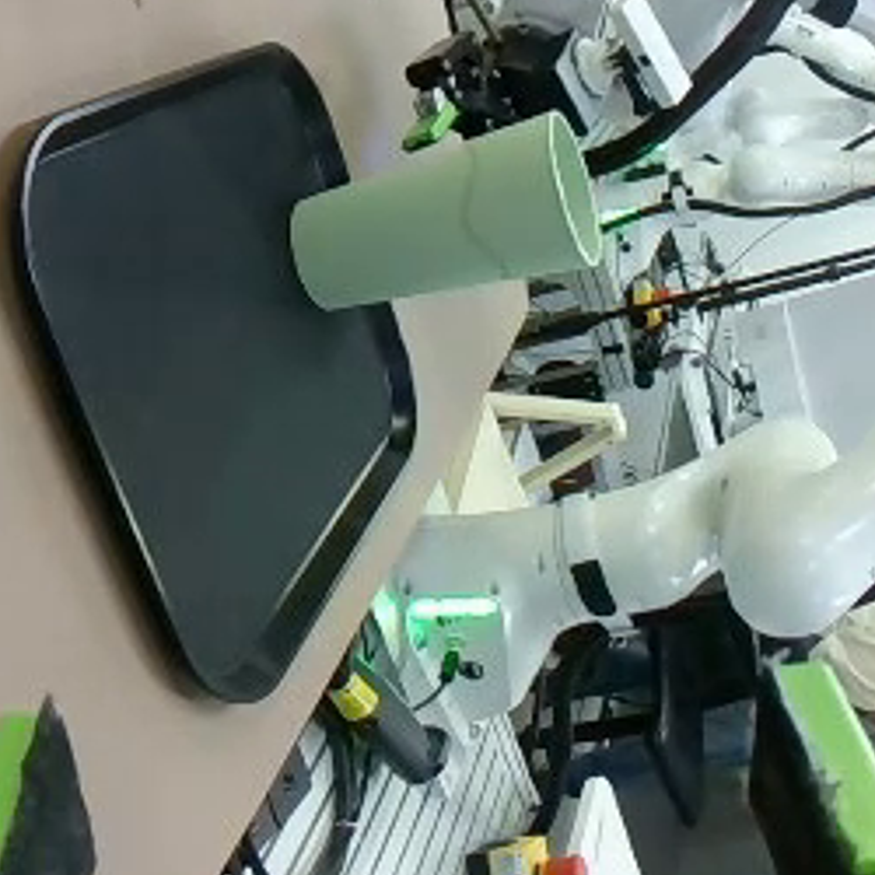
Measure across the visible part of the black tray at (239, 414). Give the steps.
True size ≈ 26.3 cm
Edges: (138, 88), (314, 615)
Size in the image = √((314 - 138)² + (615 - 88)²) = 556 px
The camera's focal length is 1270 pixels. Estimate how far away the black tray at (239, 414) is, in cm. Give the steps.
Depth = focal length · true size / size in the image = 1270 · 26.3 / 556 = 60.1 cm
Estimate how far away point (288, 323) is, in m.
0.673
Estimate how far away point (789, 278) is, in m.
2.535
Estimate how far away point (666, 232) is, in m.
2.558
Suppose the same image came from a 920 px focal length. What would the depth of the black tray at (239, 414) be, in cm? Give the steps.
Depth = focal length · true size / size in the image = 920 · 26.3 / 556 = 43.5 cm
